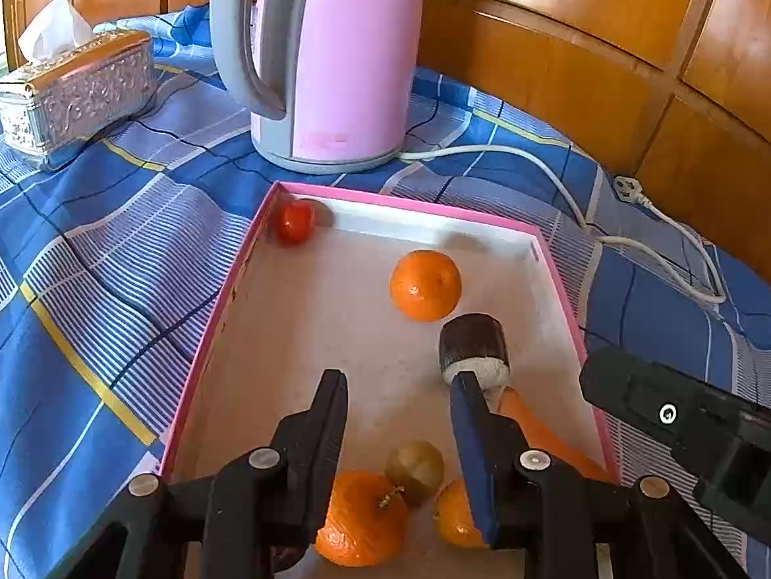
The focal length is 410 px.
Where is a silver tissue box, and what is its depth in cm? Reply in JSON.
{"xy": [78, 95], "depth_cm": 26.8}
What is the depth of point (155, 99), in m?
0.382
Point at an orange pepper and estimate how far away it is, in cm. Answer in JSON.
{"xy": [545, 436], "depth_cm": 16.7}
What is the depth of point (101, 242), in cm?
22.7
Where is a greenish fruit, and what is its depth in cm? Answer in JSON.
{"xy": [415, 469], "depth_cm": 14.3}
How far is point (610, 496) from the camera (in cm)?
6.7
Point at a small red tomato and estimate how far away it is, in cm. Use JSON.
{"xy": [295, 220], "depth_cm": 24.4}
